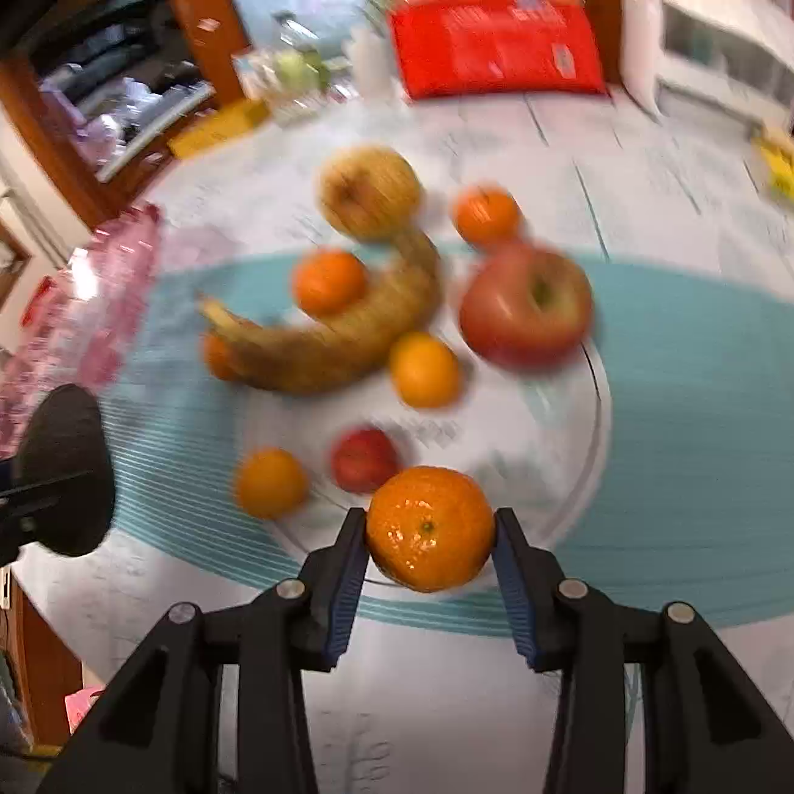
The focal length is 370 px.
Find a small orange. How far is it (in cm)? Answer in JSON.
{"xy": [430, 519], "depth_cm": 10.2}
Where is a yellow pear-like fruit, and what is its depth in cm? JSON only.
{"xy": [369, 191], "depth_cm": 19.4}
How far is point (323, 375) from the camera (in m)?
0.17
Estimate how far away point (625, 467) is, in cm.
16.2
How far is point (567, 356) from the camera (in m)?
0.16
